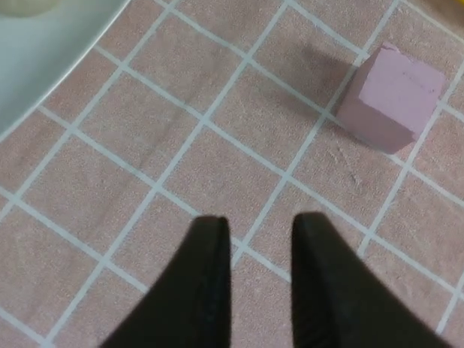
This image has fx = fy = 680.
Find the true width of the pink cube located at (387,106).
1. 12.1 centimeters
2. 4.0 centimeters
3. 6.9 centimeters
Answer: 2
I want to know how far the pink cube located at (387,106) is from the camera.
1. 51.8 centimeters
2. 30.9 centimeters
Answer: 2
